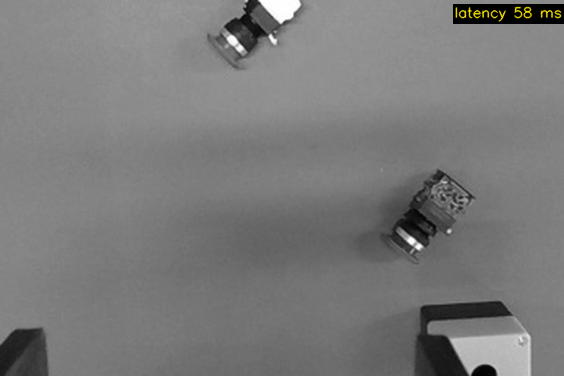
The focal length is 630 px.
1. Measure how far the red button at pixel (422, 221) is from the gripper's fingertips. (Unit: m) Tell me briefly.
The gap between the jaw tips and the red button at pixel (422, 221) is about 0.395m.
